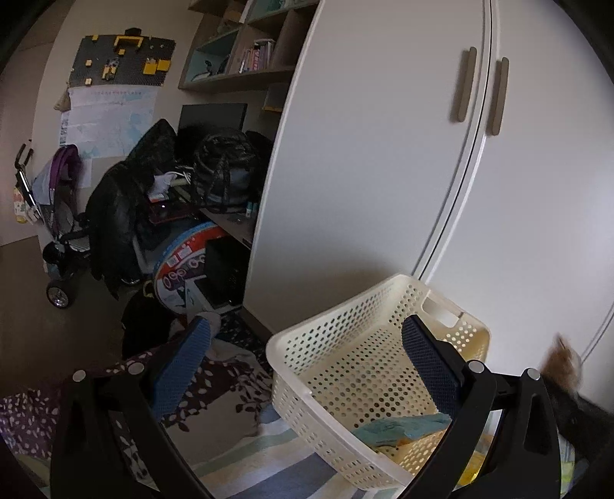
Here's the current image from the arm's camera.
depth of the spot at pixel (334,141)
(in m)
It's about 0.454 m away.
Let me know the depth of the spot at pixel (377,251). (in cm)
That's 44.6 cm.
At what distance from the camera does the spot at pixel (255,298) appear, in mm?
Around 742 mm.
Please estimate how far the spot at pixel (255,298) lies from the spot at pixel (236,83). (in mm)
1177 mm or so.
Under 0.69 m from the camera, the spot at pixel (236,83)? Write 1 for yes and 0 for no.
0
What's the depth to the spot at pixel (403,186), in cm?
The depth is 38.7 cm.
